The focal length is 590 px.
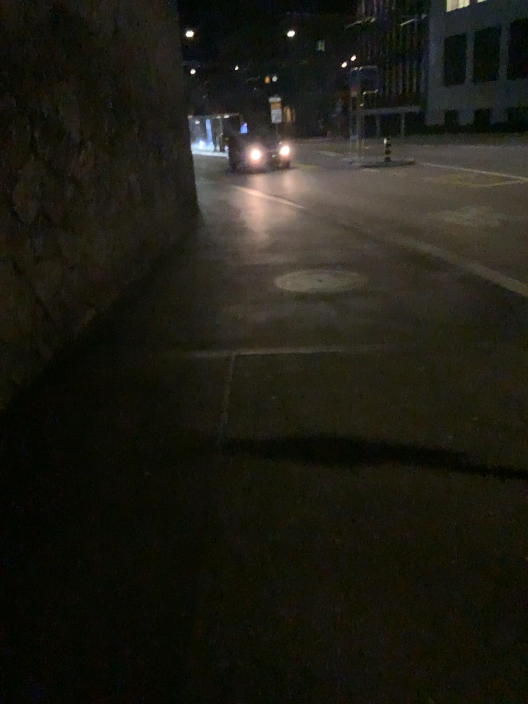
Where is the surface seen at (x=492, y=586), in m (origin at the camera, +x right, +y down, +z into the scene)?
(0.78, 0.82, 2.01)

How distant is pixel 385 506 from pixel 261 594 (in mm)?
711

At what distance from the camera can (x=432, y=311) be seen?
4.98 m

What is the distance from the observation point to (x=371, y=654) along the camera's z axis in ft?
5.75

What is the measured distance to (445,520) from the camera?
7.74 ft

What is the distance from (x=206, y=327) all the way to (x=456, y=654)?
3407 mm

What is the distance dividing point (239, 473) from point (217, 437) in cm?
37

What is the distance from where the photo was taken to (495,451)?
2834 mm

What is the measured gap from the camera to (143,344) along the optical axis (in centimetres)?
449

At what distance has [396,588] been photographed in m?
2.01

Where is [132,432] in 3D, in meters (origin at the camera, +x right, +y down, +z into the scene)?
(-0.70, 0.47, 3.15)

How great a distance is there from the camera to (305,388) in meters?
3.62

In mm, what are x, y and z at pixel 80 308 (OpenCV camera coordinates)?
(-1478, -293, 4758)

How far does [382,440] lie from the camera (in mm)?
2982

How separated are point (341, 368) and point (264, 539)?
70.2 inches

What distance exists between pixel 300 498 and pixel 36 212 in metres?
2.83

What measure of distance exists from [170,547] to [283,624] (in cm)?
57

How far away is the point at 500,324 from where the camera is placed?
4.59 metres
